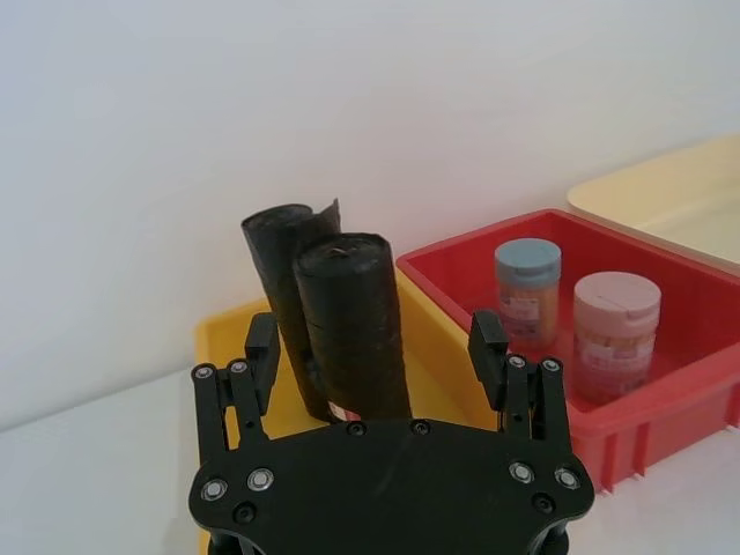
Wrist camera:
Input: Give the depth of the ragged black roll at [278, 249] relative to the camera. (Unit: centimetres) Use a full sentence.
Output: The ragged black roll at [278, 249] appears at a camera distance of 27.7 cm.
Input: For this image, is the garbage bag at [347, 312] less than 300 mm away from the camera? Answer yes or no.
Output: yes
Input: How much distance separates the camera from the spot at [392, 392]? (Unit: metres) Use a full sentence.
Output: Measured from the camera, the spot at [392, 392] is 0.249 m away.
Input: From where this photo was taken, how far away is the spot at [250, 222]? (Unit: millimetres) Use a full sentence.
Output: The spot at [250, 222] appears at a camera distance of 295 mm.
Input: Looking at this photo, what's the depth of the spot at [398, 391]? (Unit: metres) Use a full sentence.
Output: From the viewpoint of this photo, the spot at [398, 391] is 0.253 m away.
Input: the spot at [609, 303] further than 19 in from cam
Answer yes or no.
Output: no
